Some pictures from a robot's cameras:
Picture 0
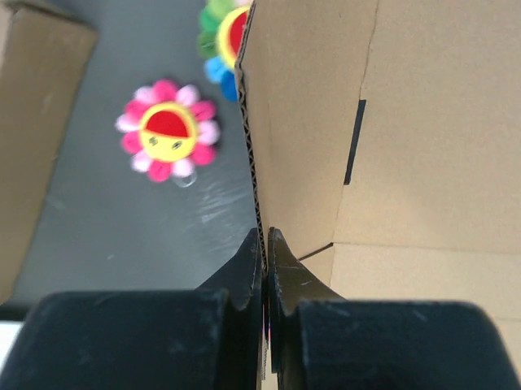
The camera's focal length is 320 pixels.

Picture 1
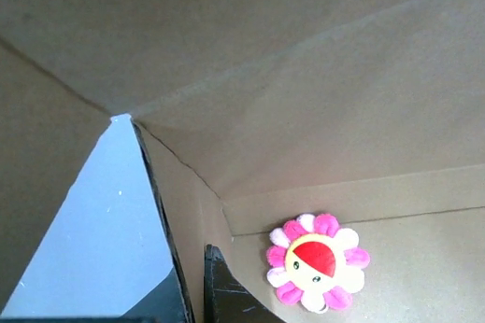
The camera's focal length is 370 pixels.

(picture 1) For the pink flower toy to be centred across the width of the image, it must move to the left.
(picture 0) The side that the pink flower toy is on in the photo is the left.
